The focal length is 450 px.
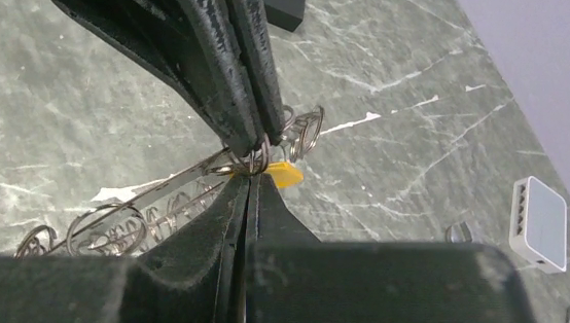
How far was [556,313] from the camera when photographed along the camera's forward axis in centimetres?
54.8

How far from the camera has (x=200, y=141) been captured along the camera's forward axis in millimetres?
408

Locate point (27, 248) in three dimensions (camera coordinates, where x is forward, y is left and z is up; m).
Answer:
(0.317, 0.185, -0.062)

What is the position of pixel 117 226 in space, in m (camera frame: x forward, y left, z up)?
(0.351, 0.132, -0.051)

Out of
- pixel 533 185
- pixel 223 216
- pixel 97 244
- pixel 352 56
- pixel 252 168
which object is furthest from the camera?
pixel 533 185

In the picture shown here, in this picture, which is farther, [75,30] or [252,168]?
[75,30]

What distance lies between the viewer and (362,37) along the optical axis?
560 mm

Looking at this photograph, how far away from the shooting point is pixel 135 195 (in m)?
0.364

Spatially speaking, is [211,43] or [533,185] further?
[533,185]

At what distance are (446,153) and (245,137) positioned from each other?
484 millimetres

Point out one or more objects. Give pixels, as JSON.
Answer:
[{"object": "yellow key", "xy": [285, 175]}]

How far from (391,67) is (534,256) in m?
0.281

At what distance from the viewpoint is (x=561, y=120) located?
62.9 centimetres

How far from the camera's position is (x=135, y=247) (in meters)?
0.352

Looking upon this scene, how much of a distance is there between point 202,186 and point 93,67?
0.143m

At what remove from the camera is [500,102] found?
0.648 meters

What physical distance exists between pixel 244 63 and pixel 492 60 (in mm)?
667

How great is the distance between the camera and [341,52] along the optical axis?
53.2 cm
